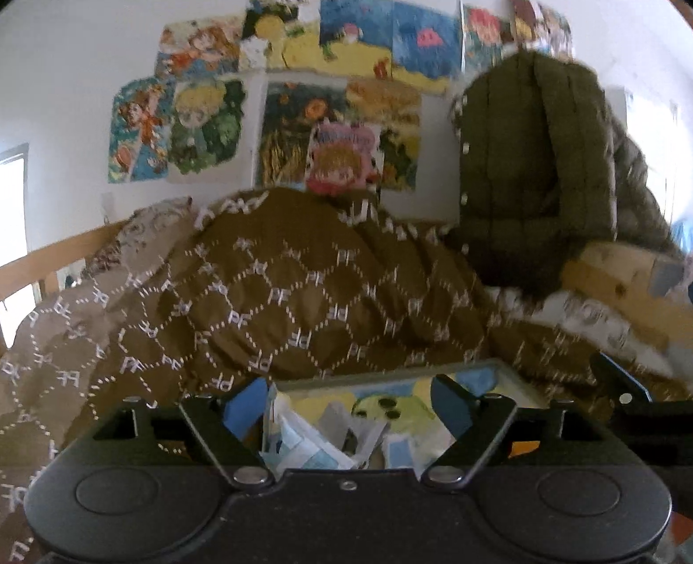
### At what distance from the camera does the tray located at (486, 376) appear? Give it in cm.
47.2 cm.

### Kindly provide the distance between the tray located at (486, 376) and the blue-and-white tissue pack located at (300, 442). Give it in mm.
335 mm.

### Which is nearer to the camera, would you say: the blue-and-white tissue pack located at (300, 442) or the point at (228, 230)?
The blue-and-white tissue pack located at (300, 442).

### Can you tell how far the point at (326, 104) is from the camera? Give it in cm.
97.3 cm.

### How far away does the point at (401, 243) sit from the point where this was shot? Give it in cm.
65.9 cm.

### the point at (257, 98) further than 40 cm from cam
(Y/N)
Y.

